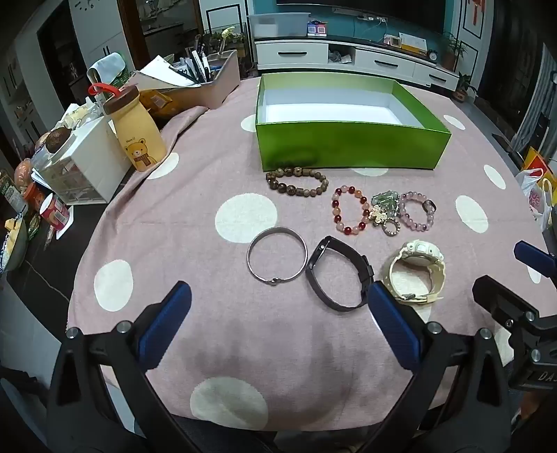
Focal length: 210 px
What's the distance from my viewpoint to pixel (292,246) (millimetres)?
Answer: 218 millimetres
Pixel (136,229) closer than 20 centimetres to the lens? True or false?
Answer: false
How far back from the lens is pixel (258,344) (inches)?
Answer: 7 inches
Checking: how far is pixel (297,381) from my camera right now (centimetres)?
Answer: 14 centimetres
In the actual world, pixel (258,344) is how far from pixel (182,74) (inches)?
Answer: 18 inches
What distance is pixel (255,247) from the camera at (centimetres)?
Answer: 22 centimetres
